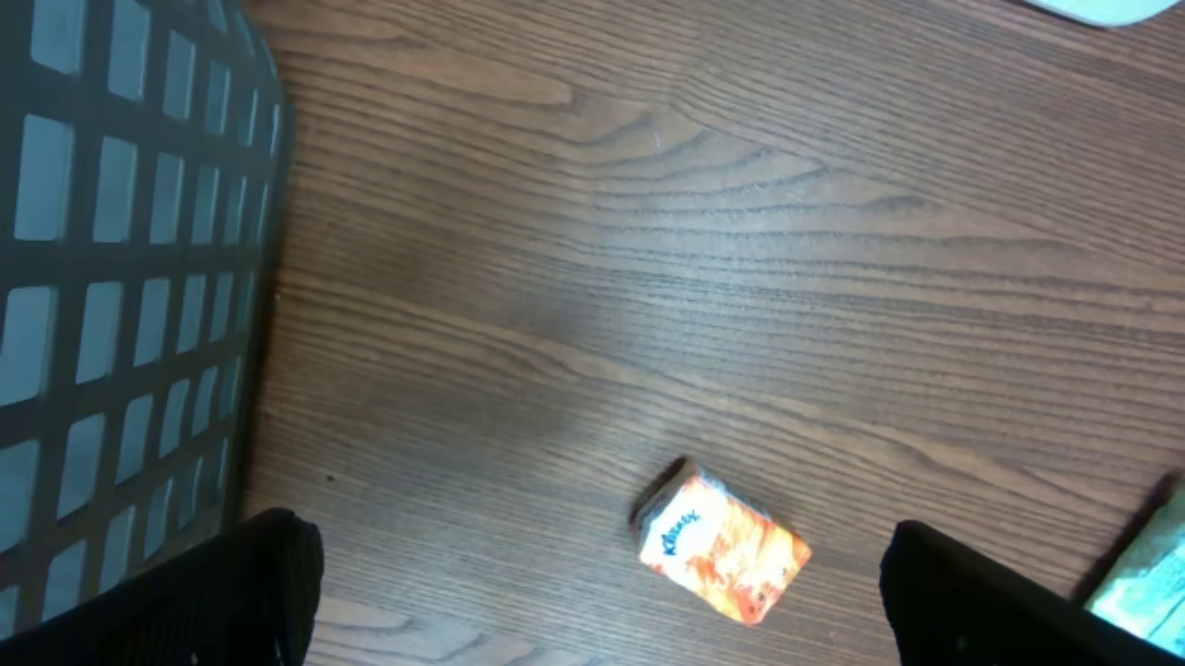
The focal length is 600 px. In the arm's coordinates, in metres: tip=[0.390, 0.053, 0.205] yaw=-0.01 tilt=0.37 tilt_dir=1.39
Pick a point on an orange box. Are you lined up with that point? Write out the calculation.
Orange box: at (713, 542)
Spot straight below the gripper: (566, 364)
Gap right in the image ~ 0.073 m
Gap up in the image ~ -0.084 m
Image right, in the arm's axes = (cos(yaw), sin(yaw)) = (cos(-0.01), sin(-0.01)) = (1.000, -0.010)
Image up, in the arm's axes = (-sin(yaw), cos(yaw)) = (0.010, 1.000)
Move = gap right * image right + gap up * image up = 0.073 * (1.000, -0.010) + (-0.084) * (0.010, 1.000) = (0.072, -0.085) m
Target = tip + move = (0.390, 0.053) + (0.072, -0.085) = (0.462, -0.032) m
Length of the move = sqrt(0.072**2 + (-0.085)**2) = 0.111 m
Lined up (within 0.02 m)? 0.111 >= 0.02, so no
